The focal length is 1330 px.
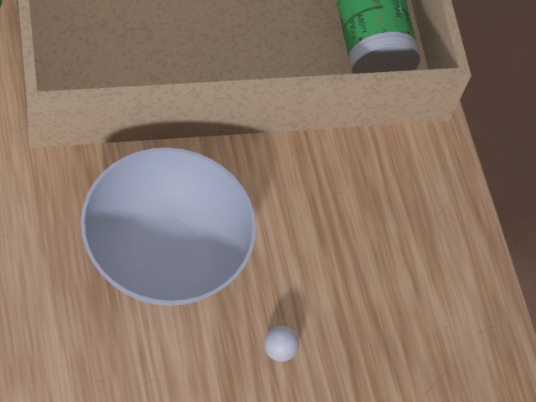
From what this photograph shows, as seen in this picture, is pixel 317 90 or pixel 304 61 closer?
pixel 317 90

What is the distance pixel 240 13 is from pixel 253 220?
0.243 meters

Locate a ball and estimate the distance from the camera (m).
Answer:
[281, 343], 1.063 m

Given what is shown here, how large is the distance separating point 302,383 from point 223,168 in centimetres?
18.9

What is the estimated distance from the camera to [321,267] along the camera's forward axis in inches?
44.52

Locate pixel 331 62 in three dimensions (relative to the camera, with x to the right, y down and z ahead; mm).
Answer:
(58, -128, 1227)

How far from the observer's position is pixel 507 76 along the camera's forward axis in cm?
212.8

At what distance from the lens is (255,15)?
124.0 cm

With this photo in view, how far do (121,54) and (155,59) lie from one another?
3.1cm

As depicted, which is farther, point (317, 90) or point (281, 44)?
point (281, 44)

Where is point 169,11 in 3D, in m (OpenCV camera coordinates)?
(-0.091, -0.175, 1.229)

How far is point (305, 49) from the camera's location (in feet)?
4.035

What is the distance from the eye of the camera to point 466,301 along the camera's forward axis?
1135 mm

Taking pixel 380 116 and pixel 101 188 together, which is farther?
pixel 380 116

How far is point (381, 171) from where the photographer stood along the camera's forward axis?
1.184m

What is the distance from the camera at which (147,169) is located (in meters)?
1.117

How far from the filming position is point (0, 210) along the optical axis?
1.114 m

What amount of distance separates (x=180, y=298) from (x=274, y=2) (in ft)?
1.073
